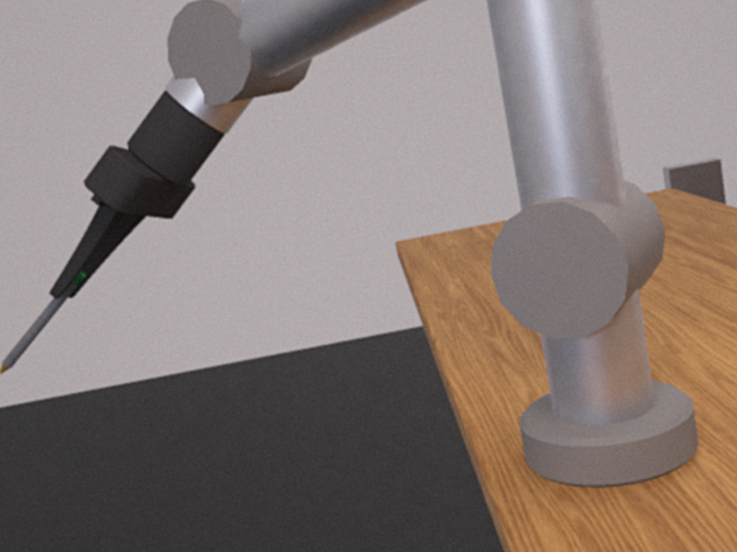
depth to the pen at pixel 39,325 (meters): 0.933
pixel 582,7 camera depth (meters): 0.608
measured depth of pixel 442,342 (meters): 1.055
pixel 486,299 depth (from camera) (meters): 1.210
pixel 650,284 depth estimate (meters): 1.126
